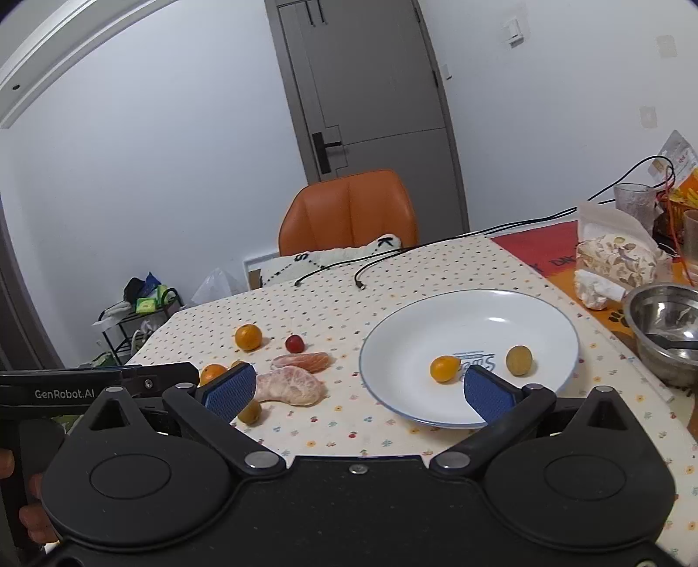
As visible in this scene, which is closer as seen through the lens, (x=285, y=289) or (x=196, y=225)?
(x=285, y=289)

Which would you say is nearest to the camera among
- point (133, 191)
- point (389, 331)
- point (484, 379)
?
point (484, 379)

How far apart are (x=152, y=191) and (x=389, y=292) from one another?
1852 millimetres

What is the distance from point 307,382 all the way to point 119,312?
202.7 cm

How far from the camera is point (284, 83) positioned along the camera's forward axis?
152.3cm

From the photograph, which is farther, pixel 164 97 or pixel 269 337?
pixel 164 97

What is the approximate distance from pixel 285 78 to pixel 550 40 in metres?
1.378

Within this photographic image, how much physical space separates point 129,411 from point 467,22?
1671mm

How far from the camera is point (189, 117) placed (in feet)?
5.027

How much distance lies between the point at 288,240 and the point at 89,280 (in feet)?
6.162

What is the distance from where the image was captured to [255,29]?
1.374 meters

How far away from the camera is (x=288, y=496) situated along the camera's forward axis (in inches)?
1.85

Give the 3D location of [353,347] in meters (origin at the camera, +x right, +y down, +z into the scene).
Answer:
(-0.007, 0.073, 0.393)

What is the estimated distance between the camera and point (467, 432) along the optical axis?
0.235 m

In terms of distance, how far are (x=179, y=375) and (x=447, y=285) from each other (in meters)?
0.401

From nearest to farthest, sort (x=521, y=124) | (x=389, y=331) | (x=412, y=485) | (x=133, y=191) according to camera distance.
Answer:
(x=412, y=485) → (x=389, y=331) → (x=521, y=124) → (x=133, y=191)

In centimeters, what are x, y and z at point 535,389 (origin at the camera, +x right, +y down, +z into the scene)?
(5.3, 3.0, 8.4)

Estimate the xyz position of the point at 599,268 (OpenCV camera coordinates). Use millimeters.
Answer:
(332, -27, 362)

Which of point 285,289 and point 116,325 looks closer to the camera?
point 285,289

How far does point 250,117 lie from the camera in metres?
1.587

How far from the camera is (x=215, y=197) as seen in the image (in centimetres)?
172.6

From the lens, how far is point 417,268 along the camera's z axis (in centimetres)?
57.9

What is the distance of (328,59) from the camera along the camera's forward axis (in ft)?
4.912
